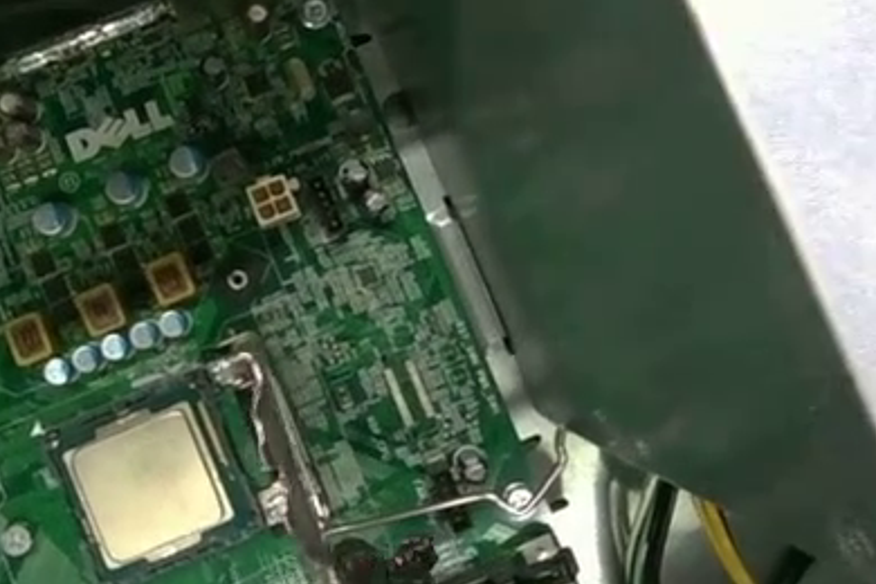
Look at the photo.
**Question:** Where along the depth axis is the cpu, counting from the camera?
A. 29.8 cm
B. 59.2 cm
C. 42.0 cm
D. 21.2 cm
**Answer:** D.

**Question:** For my lab report, what is the width of the cpu?
A. 2.2 cm
B. 7.4 cm
C. 3.3 cm
D. 4.9 cm
**Answer:** C.

**Question:** What's the range from the camera to the metal latch lever?
A. 22.0 cm
B. 33.8 cm
C. 14.3 cm
**Answer:** A.

